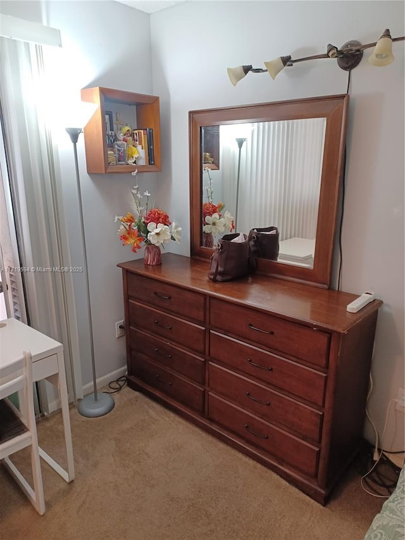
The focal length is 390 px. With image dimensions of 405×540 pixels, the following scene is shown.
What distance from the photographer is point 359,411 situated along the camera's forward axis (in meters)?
2.00

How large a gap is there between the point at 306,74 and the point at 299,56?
11cm

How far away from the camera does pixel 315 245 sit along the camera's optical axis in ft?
6.65

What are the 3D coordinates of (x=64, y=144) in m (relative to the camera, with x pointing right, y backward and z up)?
(-0.80, -2.23, 0.73)

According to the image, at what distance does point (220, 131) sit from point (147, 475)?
195 centimetres

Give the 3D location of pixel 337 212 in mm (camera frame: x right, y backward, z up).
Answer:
(688, -1962, 293)

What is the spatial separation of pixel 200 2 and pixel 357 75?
43.1 inches

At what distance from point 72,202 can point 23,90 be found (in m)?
0.64

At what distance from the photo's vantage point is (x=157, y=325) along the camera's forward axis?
7.81 ft

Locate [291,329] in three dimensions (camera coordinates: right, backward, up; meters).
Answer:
(0.40, -1.74, -0.27)

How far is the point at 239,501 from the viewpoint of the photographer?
1822mm

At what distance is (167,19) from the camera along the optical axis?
2438 mm

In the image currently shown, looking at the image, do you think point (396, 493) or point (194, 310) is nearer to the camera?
point (396, 493)

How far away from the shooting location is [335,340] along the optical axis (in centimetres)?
160

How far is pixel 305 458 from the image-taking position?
1.83 m

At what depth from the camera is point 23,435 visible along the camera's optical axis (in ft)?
5.39

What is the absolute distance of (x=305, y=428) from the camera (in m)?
1.80

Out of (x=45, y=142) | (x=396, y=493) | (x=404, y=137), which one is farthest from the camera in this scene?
(x=45, y=142)

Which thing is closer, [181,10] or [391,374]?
[391,374]

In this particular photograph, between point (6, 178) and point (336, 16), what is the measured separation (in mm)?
1827

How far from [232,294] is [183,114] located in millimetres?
1289

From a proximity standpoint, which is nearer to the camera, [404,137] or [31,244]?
[404,137]

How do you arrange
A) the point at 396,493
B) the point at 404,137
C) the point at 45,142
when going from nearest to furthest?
the point at 396,493
the point at 404,137
the point at 45,142
